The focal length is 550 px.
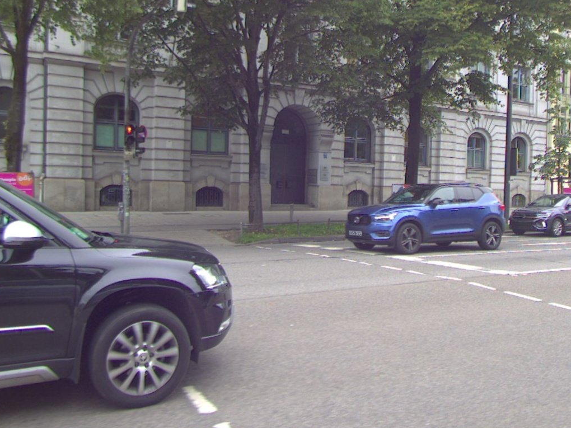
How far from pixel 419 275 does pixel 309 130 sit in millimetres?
20913

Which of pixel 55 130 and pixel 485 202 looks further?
pixel 55 130

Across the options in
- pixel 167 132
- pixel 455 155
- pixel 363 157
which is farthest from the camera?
pixel 455 155

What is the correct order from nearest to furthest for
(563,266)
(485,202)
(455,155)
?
(563,266) → (485,202) → (455,155)

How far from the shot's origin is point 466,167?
34.3 metres

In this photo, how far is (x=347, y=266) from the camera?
9.76 metres

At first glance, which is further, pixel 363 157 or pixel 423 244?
pixel 363 157

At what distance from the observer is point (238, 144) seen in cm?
2646

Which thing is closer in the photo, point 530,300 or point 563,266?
point 530,300

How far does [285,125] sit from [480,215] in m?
20.1

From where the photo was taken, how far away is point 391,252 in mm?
12104

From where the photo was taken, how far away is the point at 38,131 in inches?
889

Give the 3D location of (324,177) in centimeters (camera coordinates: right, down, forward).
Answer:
(210, -187, 2867)

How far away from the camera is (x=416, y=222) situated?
12.5 m

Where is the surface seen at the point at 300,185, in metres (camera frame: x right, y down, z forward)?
(0.85, -1.48, 29.18)

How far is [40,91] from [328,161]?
13.9 metres

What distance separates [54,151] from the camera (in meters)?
22.6

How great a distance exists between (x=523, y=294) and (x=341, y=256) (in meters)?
4.56

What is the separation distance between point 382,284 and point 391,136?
78.4 ft

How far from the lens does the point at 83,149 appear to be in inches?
921

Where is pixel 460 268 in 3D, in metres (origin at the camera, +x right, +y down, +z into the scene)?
(3.04, 0.90, 9.48)

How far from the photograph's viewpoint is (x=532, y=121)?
36965mm

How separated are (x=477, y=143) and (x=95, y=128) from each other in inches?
933
